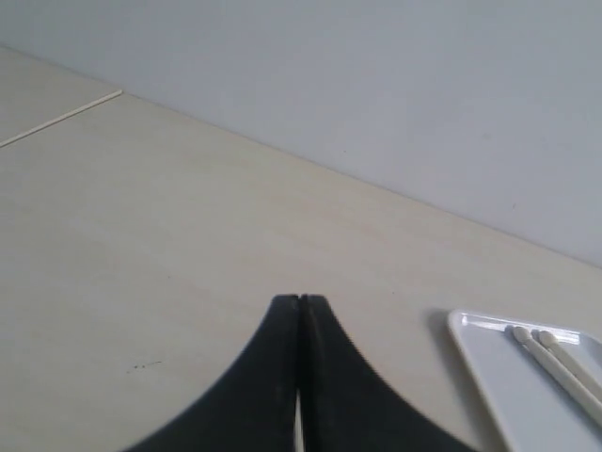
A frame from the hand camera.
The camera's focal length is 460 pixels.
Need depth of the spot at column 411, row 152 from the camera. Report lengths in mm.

657 mm

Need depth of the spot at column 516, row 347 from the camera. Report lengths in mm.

461 mm

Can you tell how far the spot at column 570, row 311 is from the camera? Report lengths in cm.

54.7 cm

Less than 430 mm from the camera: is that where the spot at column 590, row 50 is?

no

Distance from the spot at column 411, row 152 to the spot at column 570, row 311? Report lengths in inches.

10.9 in

